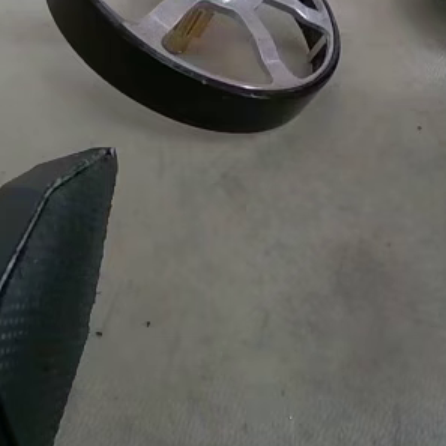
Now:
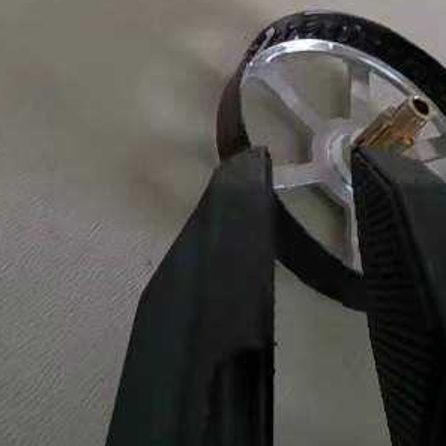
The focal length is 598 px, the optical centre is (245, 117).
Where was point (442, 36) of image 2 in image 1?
out of view
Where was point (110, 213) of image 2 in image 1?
[129, 8]
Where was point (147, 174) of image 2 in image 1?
out of view
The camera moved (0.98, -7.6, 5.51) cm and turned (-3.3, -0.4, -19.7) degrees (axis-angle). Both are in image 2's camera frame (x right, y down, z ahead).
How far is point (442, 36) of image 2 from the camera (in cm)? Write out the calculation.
In image 1: out of view, so can't triangulate
Estimated depth ≈ 23.1 cm
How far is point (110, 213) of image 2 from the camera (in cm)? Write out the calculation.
In image 1: (129, 8)
Lens distortion: small
Corrected for the turn = (129, 8) rotated by (3.3, 0.4, 19.7) degrees = (182, -60)
Disparity in y = -60 - 213 = -273 px
Pixels from centre = -60 - 117 = -177 px
Depth = (focal length * move down - pixels from centre * move ahead) / disparity = (598 * (-7.6) - (-177) * 5.51) / (-273) = (-4544.8 - (-975.27)) / (-273) = -3569.53 / (-273) = 13.1 cm
